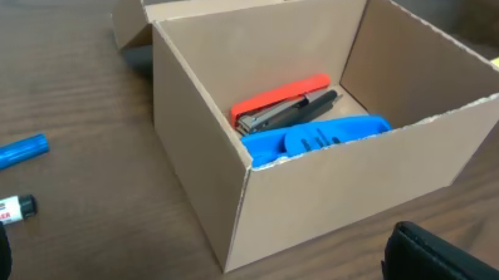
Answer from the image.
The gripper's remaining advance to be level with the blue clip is 18 cm.
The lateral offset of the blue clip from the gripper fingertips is 8 cm right.
